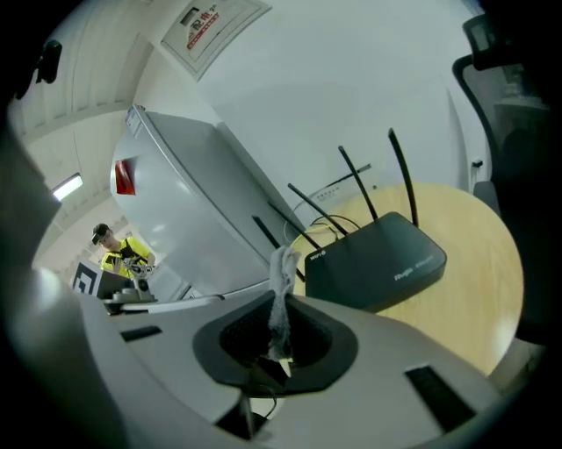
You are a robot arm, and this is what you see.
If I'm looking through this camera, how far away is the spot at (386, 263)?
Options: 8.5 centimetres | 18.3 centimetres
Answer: 18.3 centimetres
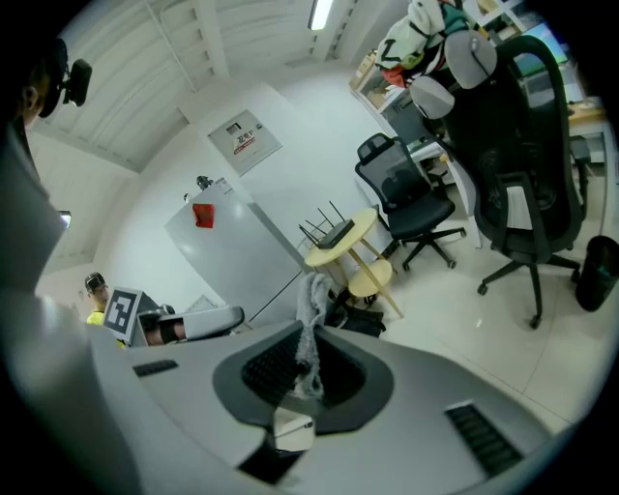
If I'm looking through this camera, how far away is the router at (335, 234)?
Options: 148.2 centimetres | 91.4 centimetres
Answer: 91.4 centimetres
